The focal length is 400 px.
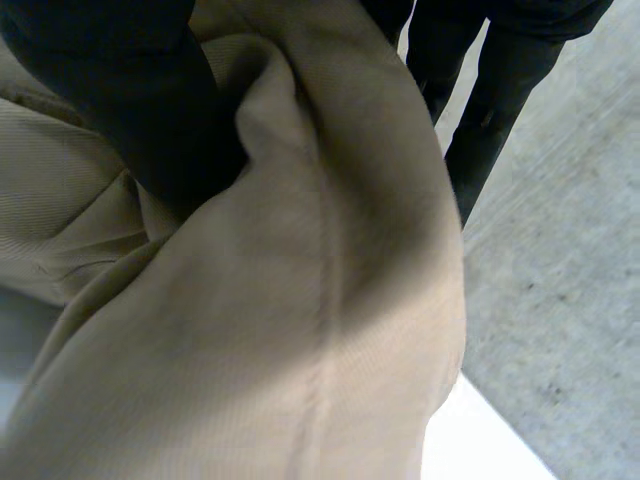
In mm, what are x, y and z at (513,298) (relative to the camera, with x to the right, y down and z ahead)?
(273, 86, 543)

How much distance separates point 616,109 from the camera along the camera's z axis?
0.524m

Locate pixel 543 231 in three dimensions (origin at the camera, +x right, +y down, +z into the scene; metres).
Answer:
(0.313, -0.007, 0.540)

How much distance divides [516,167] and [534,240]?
11.1cm

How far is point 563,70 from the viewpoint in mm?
564

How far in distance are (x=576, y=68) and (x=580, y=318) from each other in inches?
13.82

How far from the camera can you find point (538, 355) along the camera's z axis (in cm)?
51.7

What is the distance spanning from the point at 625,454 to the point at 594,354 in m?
0.112

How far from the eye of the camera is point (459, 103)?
629 mm

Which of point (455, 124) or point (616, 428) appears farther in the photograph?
point (455, 124)

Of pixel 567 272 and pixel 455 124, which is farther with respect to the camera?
pixel 455 124

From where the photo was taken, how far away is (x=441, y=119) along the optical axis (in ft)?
2.099

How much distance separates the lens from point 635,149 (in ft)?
1.660

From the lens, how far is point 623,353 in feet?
1.555

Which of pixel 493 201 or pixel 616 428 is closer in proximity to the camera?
pixel 616 428

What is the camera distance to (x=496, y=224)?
57.1cm

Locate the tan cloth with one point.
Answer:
(330, 299)

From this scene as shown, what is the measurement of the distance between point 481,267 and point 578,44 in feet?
1.146
